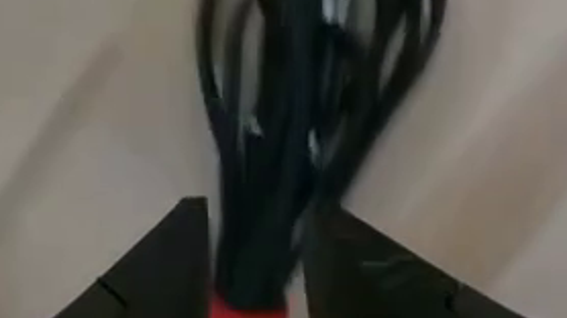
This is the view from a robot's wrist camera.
How much further from the camera does the spot at (435, 235) appear to be than the spot at (129, 210)? Answer: The spot at (435, 235) is farther by 1.2 in.
Determine the additional camera distance of the spot at (404, 127) over the spot at (258, 227). Answer: 1.1 in.
The spot at (188, 76): more than 3 in from the lens or not? Answer: yep
how far away is the spot at (94, 182) from the spot at (258, 227) Answer: It comes to 1.6 in.
Let me know the depth of the spot at (7, 288). Answer: The depth is 6.3 in.
Is the spot at (94, 182) more distant from the camera than 2.6 in? Answer: yep
